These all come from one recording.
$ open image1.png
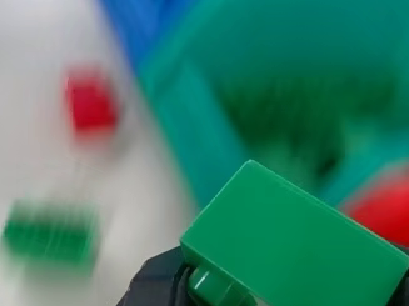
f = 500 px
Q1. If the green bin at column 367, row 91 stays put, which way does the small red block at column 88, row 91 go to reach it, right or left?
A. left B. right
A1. B

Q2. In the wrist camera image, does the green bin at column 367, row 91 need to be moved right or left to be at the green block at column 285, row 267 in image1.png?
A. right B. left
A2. B

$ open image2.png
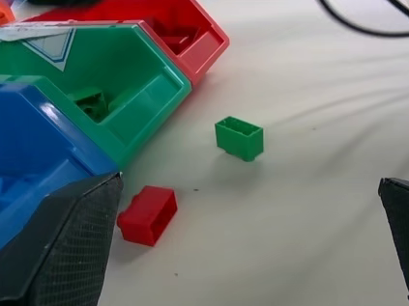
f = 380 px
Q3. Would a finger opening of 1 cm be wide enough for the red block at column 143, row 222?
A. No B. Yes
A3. A

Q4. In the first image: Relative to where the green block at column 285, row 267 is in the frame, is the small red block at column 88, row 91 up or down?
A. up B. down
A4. A

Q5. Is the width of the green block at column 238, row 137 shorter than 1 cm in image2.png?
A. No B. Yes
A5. A

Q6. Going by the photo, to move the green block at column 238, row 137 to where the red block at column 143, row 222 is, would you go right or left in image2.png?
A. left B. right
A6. A

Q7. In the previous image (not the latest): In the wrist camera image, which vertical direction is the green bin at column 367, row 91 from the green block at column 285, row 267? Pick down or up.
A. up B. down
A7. A

